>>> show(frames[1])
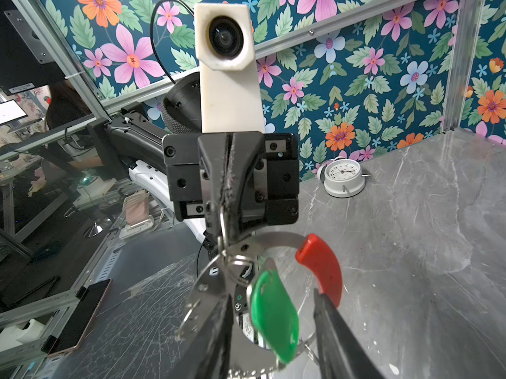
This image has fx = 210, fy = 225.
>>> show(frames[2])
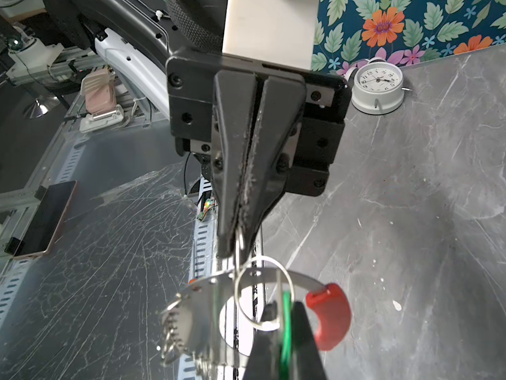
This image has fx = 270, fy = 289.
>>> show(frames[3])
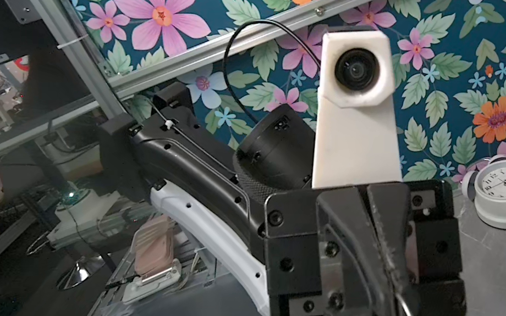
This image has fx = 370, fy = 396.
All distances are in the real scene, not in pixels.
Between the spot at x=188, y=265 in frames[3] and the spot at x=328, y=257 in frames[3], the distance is 75.8 centimetres.
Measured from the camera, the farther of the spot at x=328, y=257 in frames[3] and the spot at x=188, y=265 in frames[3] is the spot at x=188, y=265 in frames[3].
